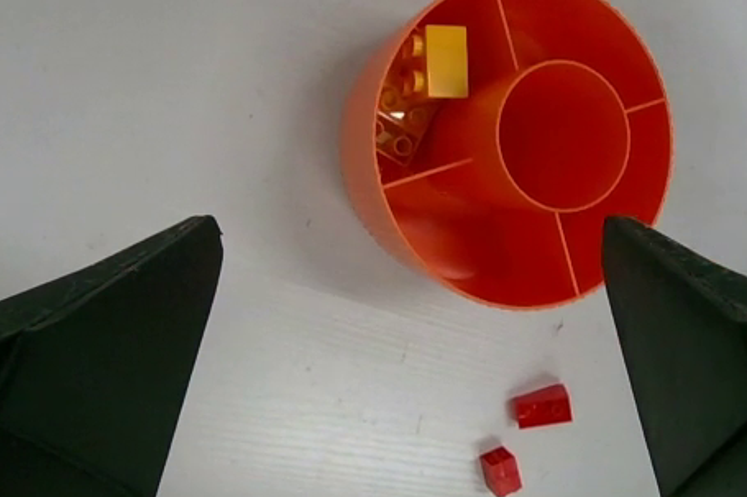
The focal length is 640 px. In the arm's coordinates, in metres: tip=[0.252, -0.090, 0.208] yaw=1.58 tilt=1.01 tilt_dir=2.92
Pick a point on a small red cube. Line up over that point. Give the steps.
Small red cube: pixel (501, 474)
Spot straight below the gripper: (289, 218)
Error right in the picture: about 0.118 m
Error up in the picture: about -0.144 m
Picture right, in the arm's axes = (cos(yaw), sin(yaw)) = (cos(1.58), sin(1.58)) = (-0.009, 1.000)
Picture up, in the arm's axes = (-sin(yaw), cos(yaw)) = (-1.000, -0.009)
Move = error right * picture right + error up * picture up = 0.118 * (-0.009, 1.000) + (-0.144) * (-1.000, -0.009) = (0.143, 0.119) m
New position = tip + move = (0.252, -0.090) + (0.143, 0.119) = (0.395, 0.029) m
Distance to move = sqrt(0.143^2 + 0.119^2) = 0.186 m
Already lined up (within 0.02 m)? 0.186 >= 0.02, so no
